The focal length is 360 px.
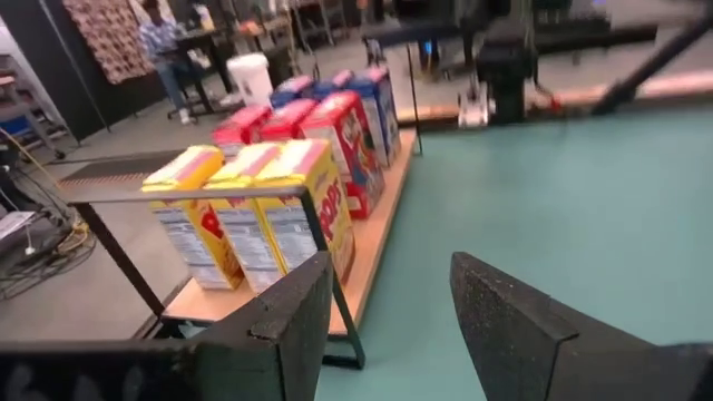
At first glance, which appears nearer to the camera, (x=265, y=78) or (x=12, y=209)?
(x=12, y=209)

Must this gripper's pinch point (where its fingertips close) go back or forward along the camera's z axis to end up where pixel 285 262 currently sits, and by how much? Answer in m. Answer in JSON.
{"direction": "forward", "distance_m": 0.193}

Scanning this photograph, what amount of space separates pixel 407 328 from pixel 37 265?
9.506ft

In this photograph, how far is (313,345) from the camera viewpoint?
0.269 ft

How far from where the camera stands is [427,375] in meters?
0.288

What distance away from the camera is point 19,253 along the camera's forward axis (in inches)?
94.78

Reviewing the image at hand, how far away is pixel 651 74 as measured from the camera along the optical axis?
1.720 ft

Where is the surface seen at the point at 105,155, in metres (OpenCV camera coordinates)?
(-2.815, -0.537, 3.955)

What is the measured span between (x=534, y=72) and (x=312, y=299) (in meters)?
0.616

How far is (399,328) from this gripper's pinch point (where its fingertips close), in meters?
0.244

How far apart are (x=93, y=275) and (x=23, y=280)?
526mm

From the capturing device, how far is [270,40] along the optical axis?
4.694 m

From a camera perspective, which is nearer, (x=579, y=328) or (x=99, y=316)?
(x=579, y=328)

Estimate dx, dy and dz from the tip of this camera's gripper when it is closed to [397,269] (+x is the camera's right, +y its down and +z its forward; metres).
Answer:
(0.031, 0.052, 0.286)

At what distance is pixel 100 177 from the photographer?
133.84 inches

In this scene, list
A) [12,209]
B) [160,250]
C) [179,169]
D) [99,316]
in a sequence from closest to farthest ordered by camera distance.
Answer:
1. [179,169]
2. [99,316]
3. [160,250]
4. [12,209]

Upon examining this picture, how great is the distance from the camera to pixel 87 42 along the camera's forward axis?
4.526 metres

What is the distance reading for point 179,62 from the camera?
13.032 feet

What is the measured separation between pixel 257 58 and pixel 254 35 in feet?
2.841

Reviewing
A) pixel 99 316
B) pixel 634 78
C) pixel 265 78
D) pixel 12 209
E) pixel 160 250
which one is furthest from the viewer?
pixel 265 78

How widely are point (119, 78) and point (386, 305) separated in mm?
5873

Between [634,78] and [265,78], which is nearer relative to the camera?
[634,78]

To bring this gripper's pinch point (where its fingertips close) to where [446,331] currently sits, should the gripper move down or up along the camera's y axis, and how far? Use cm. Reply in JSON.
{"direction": "down", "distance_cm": 9.4}

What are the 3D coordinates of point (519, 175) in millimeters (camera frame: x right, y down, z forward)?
(221, -39, 497)

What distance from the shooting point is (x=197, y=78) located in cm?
397.7

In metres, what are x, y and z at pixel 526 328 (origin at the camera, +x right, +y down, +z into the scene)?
(0.031, 0.023, 0.066)

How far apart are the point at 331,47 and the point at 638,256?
5841mm
